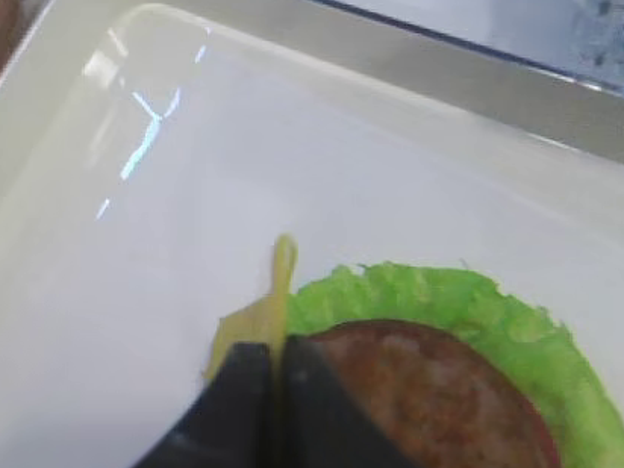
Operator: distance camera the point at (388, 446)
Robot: It's roughly 8.4 cm from the lens.
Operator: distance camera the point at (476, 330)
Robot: It's roughly 19.8 cm from the lens.
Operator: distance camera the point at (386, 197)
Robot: It's roughly 24.3 cm from the lens.
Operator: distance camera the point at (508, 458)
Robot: It's roughly 16.9 cm from the lens.
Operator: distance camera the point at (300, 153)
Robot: It's roughly 25.8 cm from the lens.
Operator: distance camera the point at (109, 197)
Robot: It's roughly 27.7 cm from the lens.
